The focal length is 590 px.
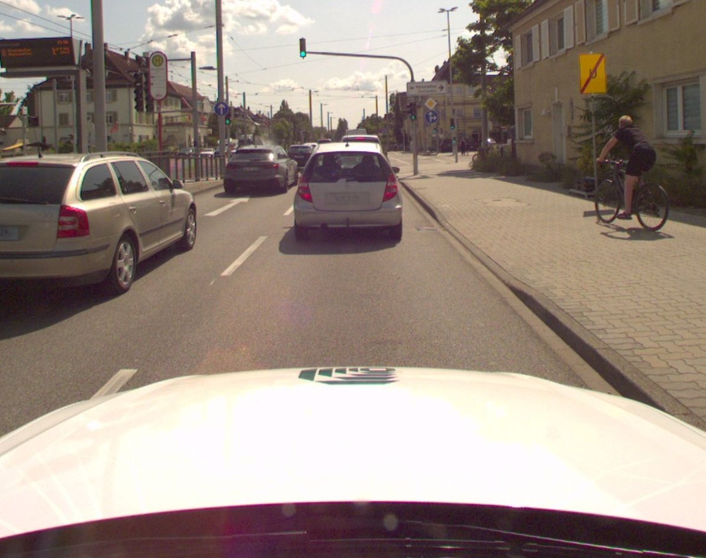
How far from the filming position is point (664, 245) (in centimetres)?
780

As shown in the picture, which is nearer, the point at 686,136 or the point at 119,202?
the point at 119,202

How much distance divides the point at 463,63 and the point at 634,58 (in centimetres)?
1417

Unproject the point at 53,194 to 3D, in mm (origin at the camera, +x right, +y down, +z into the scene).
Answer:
(-2635, -722, 5096)

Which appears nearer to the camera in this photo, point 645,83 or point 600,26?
point 645,83

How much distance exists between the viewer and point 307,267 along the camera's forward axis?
760cm

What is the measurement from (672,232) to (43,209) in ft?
26.4

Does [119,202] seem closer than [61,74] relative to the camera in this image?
Yes

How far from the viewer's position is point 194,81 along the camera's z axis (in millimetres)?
19556

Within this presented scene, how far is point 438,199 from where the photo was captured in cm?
1447

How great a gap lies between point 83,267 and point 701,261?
652cm

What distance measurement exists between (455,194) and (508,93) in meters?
15.4

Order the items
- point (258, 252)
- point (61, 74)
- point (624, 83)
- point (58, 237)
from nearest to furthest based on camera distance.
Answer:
point (58, 237) → point (258, 252) → point (61, 74) → point (624, 83)

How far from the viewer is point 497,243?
8.81 meters

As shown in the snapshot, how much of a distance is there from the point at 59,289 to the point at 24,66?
29.0ft

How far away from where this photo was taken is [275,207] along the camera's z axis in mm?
14342

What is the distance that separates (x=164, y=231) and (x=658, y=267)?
5837mm

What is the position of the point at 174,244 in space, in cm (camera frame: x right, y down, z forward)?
(-252, -49, 832)

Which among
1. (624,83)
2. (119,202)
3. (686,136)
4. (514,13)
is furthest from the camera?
(514,13)

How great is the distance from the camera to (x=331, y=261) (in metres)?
7.78

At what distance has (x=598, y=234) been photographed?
8.89m

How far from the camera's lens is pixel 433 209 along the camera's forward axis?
41.3 feet

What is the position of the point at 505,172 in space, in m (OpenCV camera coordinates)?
(5.68, -3.91, 21.96)
